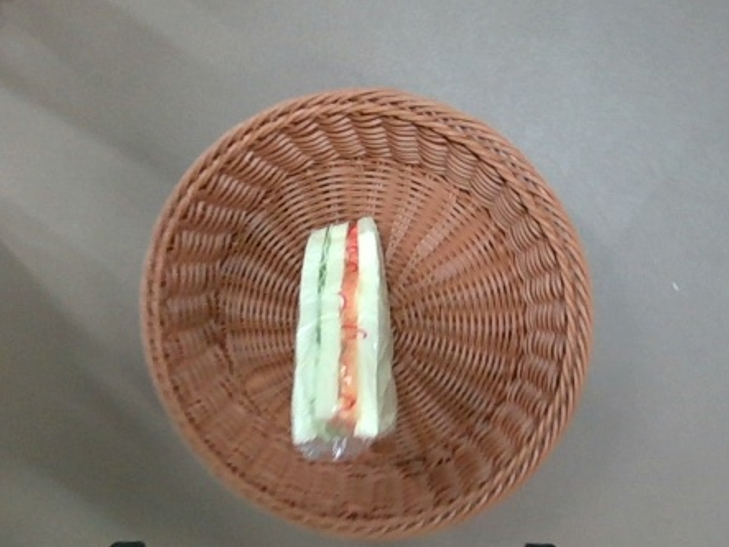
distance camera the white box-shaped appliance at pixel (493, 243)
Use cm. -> I don't see a white box-shaped appliance.
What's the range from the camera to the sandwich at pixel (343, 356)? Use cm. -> about 36.7 cm
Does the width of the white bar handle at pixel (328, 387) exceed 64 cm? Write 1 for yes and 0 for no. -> I can't answer that: there isn't a white bar handle in the photo.
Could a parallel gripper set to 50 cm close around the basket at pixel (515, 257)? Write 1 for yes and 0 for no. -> 1
